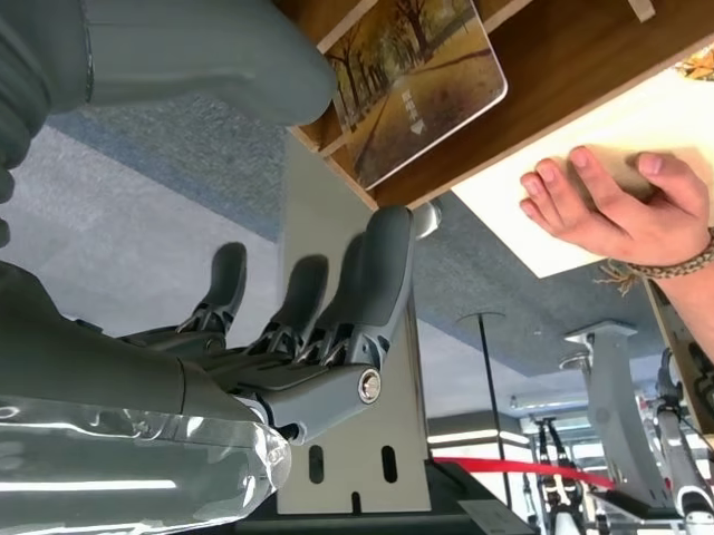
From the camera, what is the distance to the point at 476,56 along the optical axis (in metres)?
0.129

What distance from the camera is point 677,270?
41.1 cm

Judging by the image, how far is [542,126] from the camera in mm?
141

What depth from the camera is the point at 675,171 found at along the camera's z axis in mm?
356

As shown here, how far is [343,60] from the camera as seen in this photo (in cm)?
16.4

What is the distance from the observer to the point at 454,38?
134 millimetres

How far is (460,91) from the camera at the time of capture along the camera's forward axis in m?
0.132

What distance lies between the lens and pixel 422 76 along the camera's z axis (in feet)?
0.463

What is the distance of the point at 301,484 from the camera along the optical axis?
0.610 meters
